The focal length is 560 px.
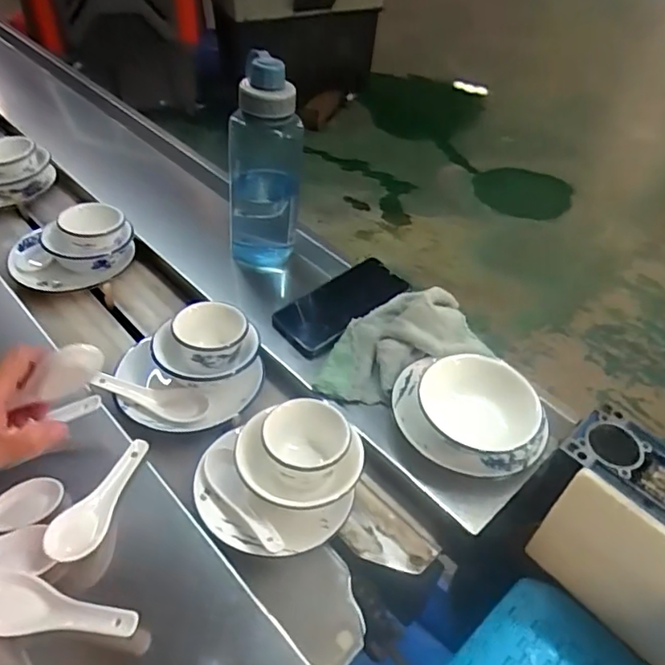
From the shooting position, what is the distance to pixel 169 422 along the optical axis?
1.854 ft

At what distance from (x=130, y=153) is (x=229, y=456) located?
1.064 m

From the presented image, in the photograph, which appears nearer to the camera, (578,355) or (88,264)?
(88,264)

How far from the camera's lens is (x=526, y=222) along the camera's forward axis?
2522 millimetres

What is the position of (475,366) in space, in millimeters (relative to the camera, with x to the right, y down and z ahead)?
(144, 34, 564)

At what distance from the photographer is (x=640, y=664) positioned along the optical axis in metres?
0.411

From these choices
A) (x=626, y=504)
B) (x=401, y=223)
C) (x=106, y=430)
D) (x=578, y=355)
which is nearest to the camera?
(x=626, y=504)

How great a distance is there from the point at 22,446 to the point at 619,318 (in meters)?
2.046

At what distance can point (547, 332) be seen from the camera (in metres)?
1.913

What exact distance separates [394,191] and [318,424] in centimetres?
224.6

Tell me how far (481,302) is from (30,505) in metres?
1.668

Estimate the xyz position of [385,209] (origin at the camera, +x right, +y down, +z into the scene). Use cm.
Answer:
(24.2, -55.8, 253.1)

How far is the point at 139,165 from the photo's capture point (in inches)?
53.11

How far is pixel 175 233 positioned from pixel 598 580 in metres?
1.225

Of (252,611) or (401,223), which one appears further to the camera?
(401,223)

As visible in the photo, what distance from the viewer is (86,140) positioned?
1.453 m

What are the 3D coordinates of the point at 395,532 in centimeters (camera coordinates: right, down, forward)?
(5.8, 18.3, 51.3)

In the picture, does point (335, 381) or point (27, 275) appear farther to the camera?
point (27, 275)

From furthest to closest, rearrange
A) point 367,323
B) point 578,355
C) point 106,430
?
point 578,355 > point 367,323 > point 106,430

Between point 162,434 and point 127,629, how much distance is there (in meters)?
0.191

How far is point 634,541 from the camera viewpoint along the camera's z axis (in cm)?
37.5

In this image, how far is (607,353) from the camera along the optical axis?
72.09 inches

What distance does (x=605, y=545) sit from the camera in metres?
0.391
